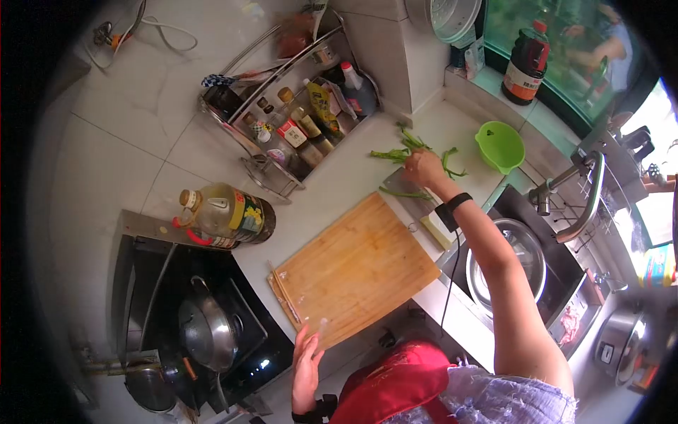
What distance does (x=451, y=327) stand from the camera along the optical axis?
51.6 centimetres

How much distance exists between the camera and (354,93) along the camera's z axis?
588mm

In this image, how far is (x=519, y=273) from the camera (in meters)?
0.269

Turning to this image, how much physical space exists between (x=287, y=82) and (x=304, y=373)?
2.547 feet

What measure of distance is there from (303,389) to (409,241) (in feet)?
1.481

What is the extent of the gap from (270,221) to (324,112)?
0.403 meters

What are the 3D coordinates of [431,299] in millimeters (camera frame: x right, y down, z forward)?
(202, 214, 551)

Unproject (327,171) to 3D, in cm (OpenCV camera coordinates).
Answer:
(-10.0, -16.6, 70.6)

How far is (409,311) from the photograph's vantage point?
121.1 centimetres

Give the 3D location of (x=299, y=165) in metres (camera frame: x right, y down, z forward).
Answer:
(-0.176, -0.171, 0.630)

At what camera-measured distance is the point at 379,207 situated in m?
0.631

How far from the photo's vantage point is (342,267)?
61.4cm

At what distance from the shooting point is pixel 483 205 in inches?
22.15

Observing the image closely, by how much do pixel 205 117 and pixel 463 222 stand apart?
682 millimetres

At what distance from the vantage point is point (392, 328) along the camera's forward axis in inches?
48.79

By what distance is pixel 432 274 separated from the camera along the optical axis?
55.8 centimetres

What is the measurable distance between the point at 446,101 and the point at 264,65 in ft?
2.016
